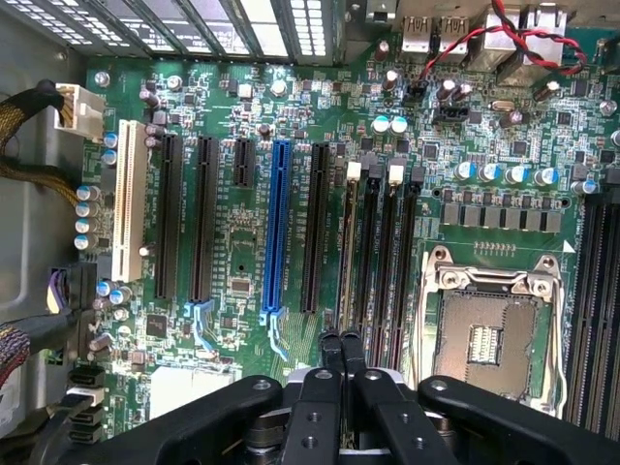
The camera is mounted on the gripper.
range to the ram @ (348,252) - 0.205 metres.
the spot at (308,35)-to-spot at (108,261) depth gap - 0.046 metres.
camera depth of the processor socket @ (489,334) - 0.203 metres.
